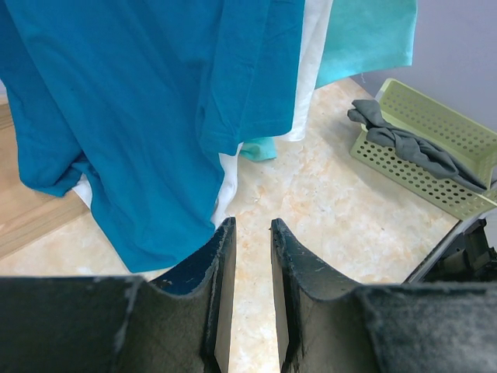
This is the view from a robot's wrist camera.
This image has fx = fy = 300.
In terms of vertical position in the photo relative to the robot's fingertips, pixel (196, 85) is further up.
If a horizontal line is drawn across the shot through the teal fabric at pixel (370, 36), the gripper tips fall below it.
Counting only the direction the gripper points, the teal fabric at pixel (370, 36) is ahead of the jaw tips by 27.8cm.
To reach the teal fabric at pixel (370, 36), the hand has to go right.
